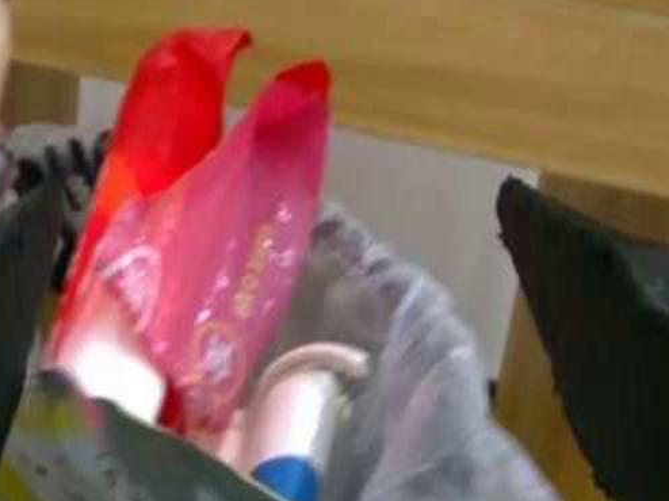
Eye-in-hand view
In this image, the depth of the spot at pixel (493, 129) is roughly thirty-seven centimetres.
The 3D distance between the spot at pixel (493, 129) and the spot at pixel (347, 41) comes to nine centimetres.
The distance between the camera and the spot at pixel (555, 48) comes out to thirty-seven centimetres.
The distance from the spot at pixel (394, 33) to the spot at pixel (555, 48) is eight centimetres.
The spot at pixel (138, 19) has a depth from the camera of thirty-six centimetres.
Seen from the camera, the spot at pixel (347, 41) lies at a depth of thirty-seven centimetres.
